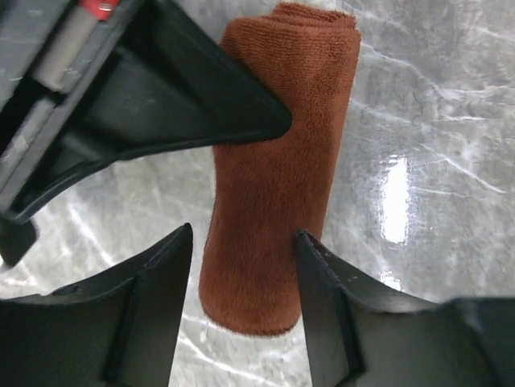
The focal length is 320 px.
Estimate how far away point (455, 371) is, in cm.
3.5
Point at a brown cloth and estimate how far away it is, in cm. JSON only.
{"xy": [301, 48], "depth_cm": 13.4}
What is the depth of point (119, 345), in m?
0.071
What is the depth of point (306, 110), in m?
0.144
